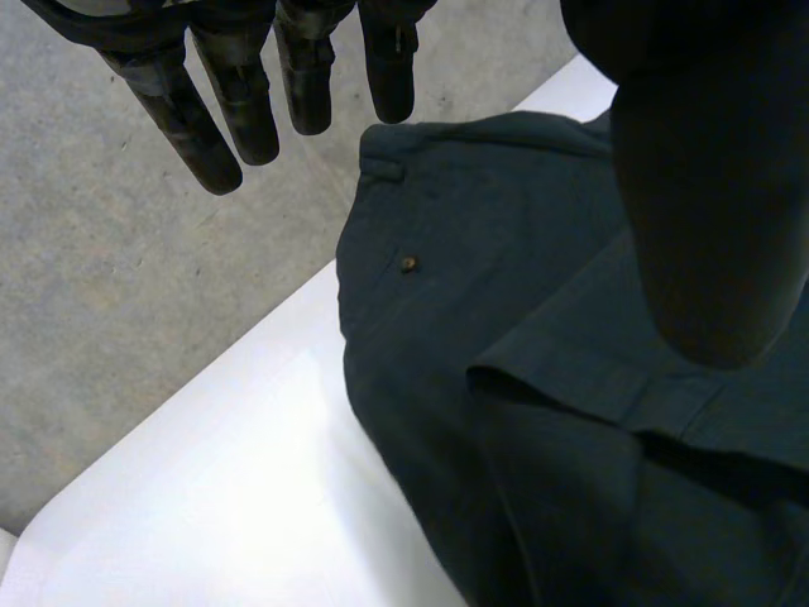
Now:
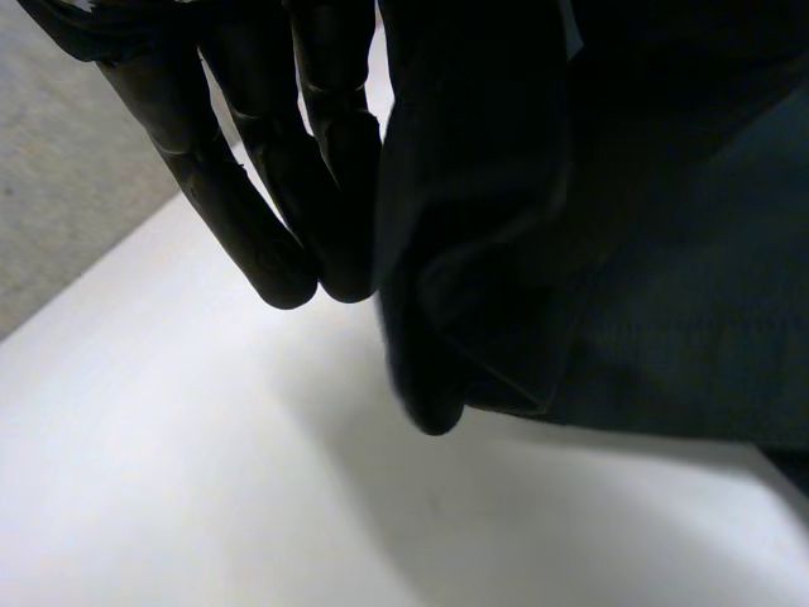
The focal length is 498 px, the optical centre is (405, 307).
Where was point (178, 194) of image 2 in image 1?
[317, 273]
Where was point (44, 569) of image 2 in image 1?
[232, 568]
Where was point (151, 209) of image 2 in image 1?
[295, 285]
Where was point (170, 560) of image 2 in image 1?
[330, 568]
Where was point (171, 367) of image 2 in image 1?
[321, 415]
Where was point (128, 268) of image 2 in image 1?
[279, 334]
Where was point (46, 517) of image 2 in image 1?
[229, 529]
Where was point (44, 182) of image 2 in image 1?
[222, 265]
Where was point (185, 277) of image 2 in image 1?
[328, 342]
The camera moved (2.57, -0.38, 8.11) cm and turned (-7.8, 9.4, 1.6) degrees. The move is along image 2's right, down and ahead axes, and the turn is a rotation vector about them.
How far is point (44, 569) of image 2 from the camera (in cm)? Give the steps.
Same point in image 1: (232, 568)
Lens distortion: small
With the camera's turn undone = (232, 568) rotated by (7.8, -9.4, -1.6) degrees = (155, 507)
Parallax in x = 155 - 44 = 111 px
Pixels from centre = 155 - 405 = -250 px
Depth = (focal length * move right - pixels from centre * move ahead) / parallax = (498 * 2.57 - (-250) * 8.11) / 111 = (1279.86 - (-2027.5)) / 111 = 3307.36 / 111 = 29.8 cm
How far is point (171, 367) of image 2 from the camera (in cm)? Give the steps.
Same point in image 1: (321, 415)
Lens distortion: small
With the camera's turn undone = (321, 415) rotated by (7.8, -9.4, -1.6) degrees = (239, 352)
Parallax in x = 239 - 171 = 68 px
Pixels from centre = 239 - 405 = -166 px
Depth = (focal length * move right - pixels from centre * move ahead) / parallax = (498 * 2.57 - (-166) * 8.11) / 68 = (1279.86 - (-1346.26)) / 68 = 2626.12 / 68 = 38.6 cm
